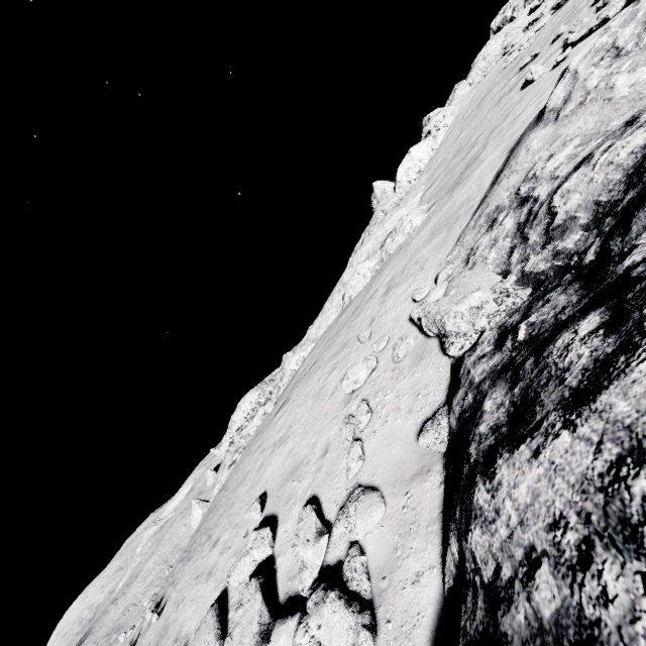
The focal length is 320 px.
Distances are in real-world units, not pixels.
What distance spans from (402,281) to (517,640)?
28.7ft

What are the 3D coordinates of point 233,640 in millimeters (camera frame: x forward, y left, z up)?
(4938, 1366, -4853)

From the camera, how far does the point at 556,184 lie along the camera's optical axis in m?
5.38

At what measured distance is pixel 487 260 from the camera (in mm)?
6340

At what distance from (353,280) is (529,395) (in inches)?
494

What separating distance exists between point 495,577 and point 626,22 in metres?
9.59

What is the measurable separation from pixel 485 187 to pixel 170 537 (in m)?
81.3

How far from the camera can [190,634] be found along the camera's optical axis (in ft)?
23.9

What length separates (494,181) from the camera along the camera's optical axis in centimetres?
901

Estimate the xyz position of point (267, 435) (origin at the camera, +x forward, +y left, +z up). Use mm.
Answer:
(11945, 2034, -4162)

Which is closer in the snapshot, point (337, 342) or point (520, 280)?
point (520, 280)

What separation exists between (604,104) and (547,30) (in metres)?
18.9

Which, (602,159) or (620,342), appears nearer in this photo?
(620,342)

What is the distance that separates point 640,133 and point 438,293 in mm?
3758

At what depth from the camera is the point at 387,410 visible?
6.45 m

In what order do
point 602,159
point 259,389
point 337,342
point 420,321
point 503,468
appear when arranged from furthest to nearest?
1. point 259,389
2. point 337,342
3. point 420,321
4. point 602,159
5. point 503,468

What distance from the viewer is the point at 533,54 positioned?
614 inches

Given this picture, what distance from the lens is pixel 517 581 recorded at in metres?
2.35

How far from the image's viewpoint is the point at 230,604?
663 cm

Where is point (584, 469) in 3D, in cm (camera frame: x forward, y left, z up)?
(214, -174, -98)

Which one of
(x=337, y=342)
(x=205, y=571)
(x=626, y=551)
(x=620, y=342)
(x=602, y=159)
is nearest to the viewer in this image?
(x=626, y=551)

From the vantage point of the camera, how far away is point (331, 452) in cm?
702

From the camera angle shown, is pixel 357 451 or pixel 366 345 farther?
pixel 366 345
